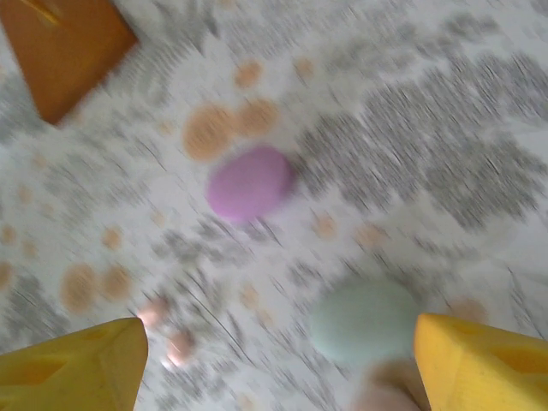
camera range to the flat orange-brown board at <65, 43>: 33 centimeters.
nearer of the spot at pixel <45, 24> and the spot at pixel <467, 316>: The spot at pixel <467, 316>.
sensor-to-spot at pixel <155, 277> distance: 26 centimeters.
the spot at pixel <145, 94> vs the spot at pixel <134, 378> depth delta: 21 centimeters.
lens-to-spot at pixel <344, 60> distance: 23 centimeters.
